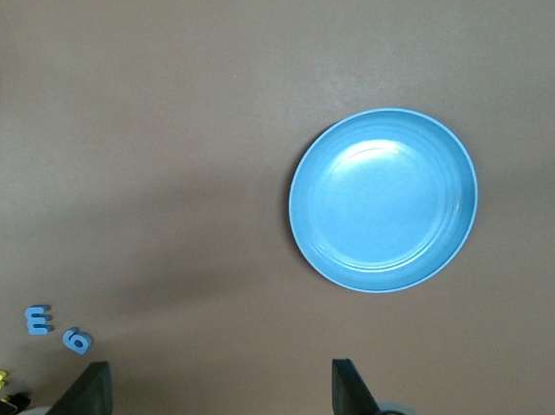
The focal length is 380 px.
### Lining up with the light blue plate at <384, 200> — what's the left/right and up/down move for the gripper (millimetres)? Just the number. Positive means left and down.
(-165, -61)

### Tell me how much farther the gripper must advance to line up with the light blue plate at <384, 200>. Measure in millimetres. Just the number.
258

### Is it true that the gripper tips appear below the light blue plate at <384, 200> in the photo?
yes

